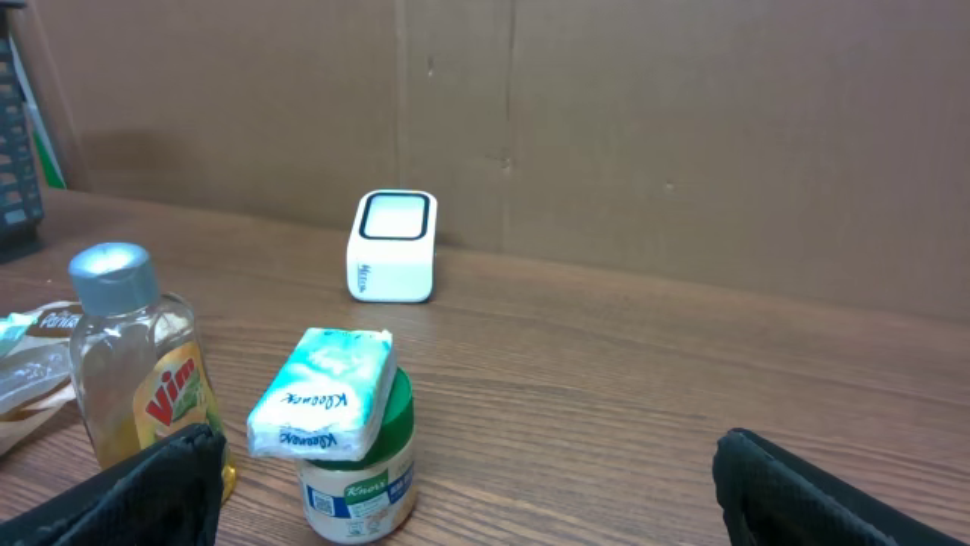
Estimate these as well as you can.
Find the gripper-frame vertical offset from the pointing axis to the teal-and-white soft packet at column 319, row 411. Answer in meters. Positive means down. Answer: 0.073
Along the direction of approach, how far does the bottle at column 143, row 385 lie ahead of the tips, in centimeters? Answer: 11.9
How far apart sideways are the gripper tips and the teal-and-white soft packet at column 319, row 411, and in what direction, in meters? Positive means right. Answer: -0.070
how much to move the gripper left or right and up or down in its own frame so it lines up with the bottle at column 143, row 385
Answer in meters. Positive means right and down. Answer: [-0.165, 0.078]
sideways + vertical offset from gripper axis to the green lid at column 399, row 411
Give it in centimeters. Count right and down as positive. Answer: [-4.2, 9.7]
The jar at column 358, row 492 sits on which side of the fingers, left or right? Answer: left
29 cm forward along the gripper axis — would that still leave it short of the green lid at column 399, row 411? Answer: No
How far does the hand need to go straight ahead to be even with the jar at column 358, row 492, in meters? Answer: 0.108
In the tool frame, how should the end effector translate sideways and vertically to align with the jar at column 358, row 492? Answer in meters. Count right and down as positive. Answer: [-0.063, 0.135]
